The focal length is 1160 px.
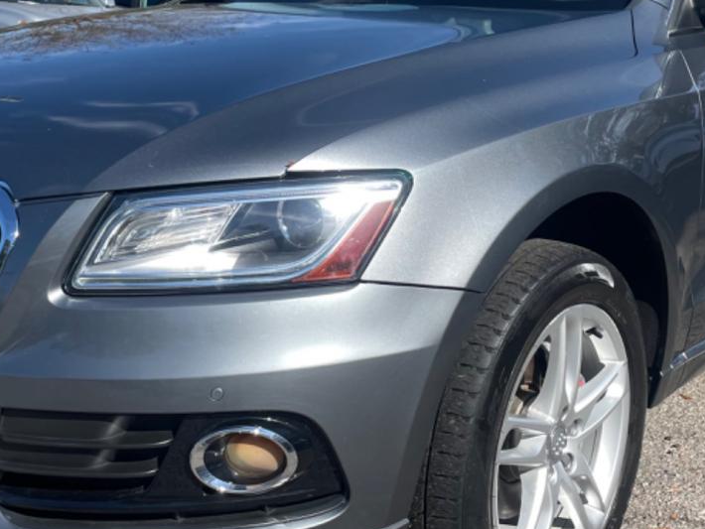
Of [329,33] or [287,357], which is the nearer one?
[287,357]

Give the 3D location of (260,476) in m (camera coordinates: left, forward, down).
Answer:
(0.15, 1.98, 0.36)

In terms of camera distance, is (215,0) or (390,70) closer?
(390,70)

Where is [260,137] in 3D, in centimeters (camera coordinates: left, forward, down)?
(16, 201, -22)

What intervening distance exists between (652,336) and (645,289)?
0.13 m

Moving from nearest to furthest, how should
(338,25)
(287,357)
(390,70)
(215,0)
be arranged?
(287,357) → (390,70) → (338,25) → (215,0)

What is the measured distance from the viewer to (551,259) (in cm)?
227

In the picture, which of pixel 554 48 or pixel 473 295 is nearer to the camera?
pixel 473 295

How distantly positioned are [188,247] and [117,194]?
6.1 inches

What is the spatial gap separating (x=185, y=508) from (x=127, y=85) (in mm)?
830

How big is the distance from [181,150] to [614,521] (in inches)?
52.8

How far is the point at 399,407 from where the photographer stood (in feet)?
6.48

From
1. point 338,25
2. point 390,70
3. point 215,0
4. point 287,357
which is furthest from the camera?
point 215,0

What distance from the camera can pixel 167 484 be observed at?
1971 mm

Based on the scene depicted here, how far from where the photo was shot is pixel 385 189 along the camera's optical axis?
6.52 ft

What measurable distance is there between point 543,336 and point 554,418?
9.2 inches

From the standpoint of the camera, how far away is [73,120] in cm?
213

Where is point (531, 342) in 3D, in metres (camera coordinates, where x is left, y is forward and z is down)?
(-0.34, 2.22, 0.15)

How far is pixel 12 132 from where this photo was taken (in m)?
2.13

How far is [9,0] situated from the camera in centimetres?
1182

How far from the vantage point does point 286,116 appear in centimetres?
206

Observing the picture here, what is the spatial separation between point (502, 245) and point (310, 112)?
16.7 inches

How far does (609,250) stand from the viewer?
267 centimetres
